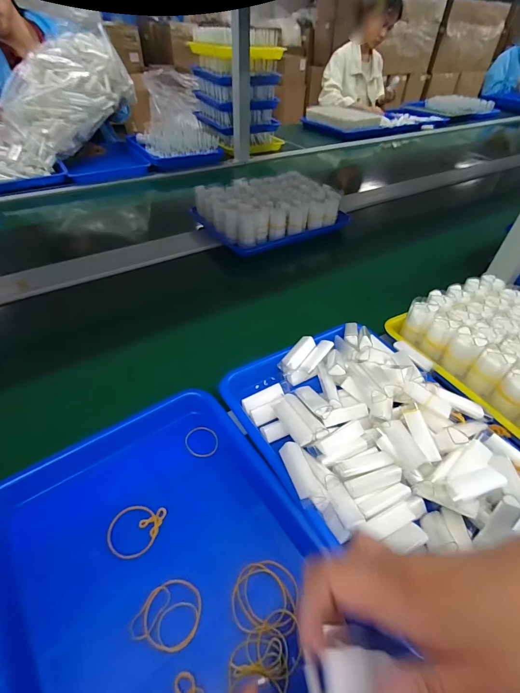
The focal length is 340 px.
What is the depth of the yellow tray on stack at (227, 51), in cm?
114.7
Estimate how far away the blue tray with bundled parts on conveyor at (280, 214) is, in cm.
79.4
